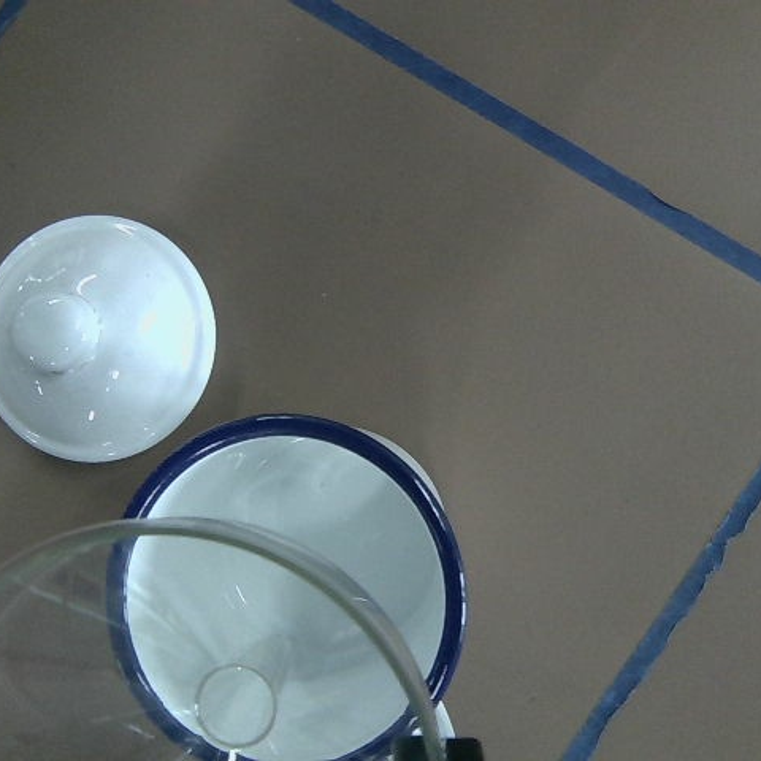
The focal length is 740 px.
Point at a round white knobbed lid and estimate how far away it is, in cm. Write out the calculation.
Pixel: (94, 321)
Edge pixels: (95, 216), (95, 460)
Size in the image = 460 - 216 = 244 px
Physical size ≈ 10.7 cm
Depth = focal length × physical size / size in the image = 740 × 10.7 / 244 = 32.5 cm
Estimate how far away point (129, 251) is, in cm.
31.7
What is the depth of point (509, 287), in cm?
31.7
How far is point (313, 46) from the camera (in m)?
0.329
